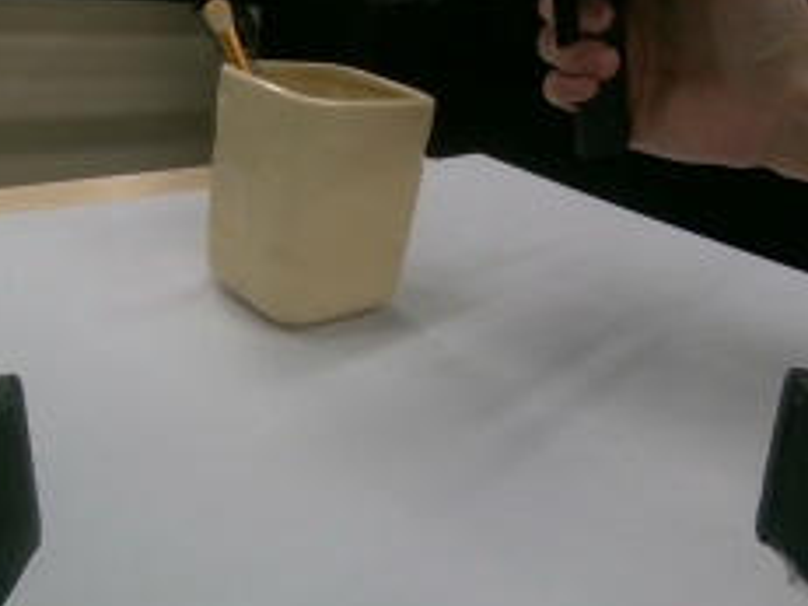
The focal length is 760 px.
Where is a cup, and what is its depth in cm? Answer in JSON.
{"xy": [316, 194], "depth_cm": 33.1}
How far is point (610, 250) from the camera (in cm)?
54.7
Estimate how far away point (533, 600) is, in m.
0.238
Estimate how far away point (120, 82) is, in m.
1.678
